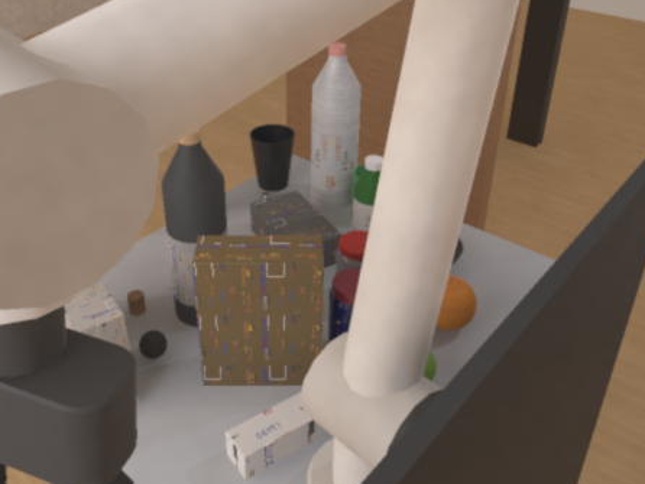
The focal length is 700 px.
<question>How much more depth does the bottle located at column 334, row 130 have than the box located at column 258, row 308, in inches? A rough figure will do. Tell me briefly.</question>
<answer>14 inches farther.</answer>
<question>I need to know: is the surface at column 363, row 143 nearer the camera than the surface at column 182, row 312 is? Return a boolean.</question>
<answer>false</answer>
<question>So which is further, the ball located at column 152, row 344 or the surface at column 318, row 204? Tell me briefly.</question>
<answer>Farther: the surface at column 318, row 204</answer>
<question>Depth estimate for the surface at column 499, row 107, please. Give it in inches. A rough figure will do. Tell me briefly.</question>
<answer>That's 81 inches.</answer>
<question>I'm trying to tell which is farther from the camera, the surface at column 300, row 385 or the surface at column 386, row 431. Tell me briefly.</question>
<answer>The surface at column 300, row 385 is further.</answer>
<question>What distance is the surface at column 201, row 314 from the camera at, in inches? A rough figure will do. Tell me briefly.</question>
<answer>Estimated at 35 inches.</answer>
